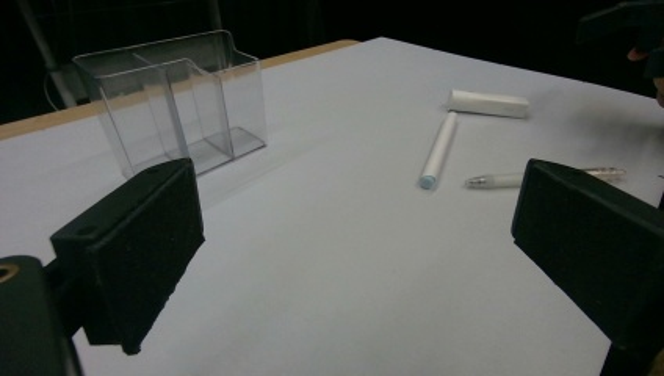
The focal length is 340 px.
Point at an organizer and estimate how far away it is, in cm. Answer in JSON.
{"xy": [174, 90], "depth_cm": 25.8}
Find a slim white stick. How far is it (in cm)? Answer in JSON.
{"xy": [445, 132], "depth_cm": 35.5}
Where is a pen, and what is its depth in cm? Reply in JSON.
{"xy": [498, 180], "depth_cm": 29.5}
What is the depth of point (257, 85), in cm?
30.8
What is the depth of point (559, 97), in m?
0.456
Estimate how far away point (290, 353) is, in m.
0.178
